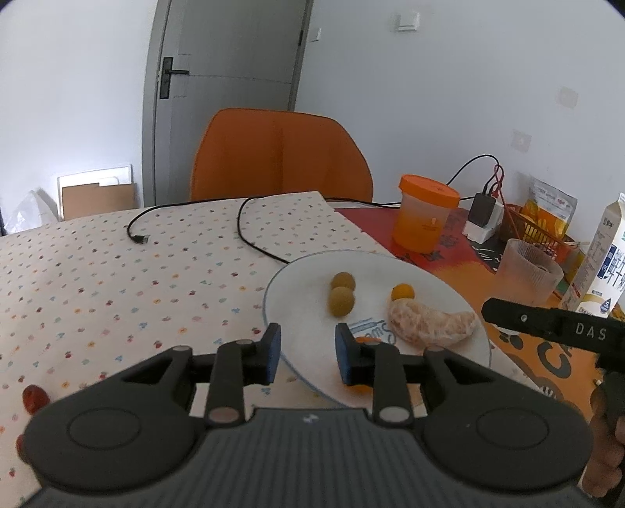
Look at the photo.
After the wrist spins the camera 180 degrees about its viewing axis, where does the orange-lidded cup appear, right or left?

left

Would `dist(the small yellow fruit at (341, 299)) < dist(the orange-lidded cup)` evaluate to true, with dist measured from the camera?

yes

